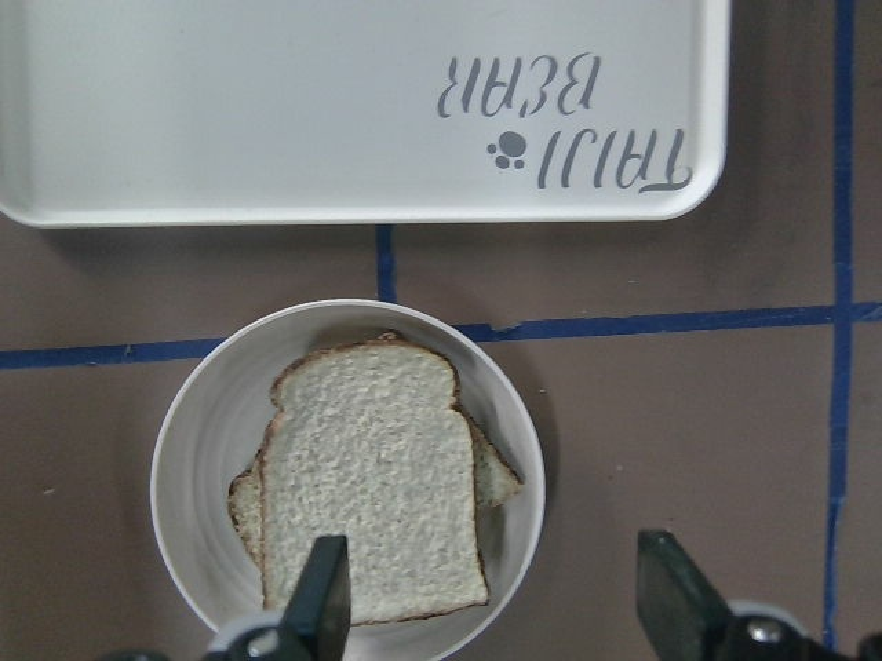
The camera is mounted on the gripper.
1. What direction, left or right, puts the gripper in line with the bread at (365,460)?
Left
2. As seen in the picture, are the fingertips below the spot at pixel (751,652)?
No
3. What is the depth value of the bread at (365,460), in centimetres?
Approximately 31.1 cm
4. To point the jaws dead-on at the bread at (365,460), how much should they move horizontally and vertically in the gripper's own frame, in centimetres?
Left: 5.0 cm, then down: 2.2 cm
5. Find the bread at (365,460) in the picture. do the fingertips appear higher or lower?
Lower
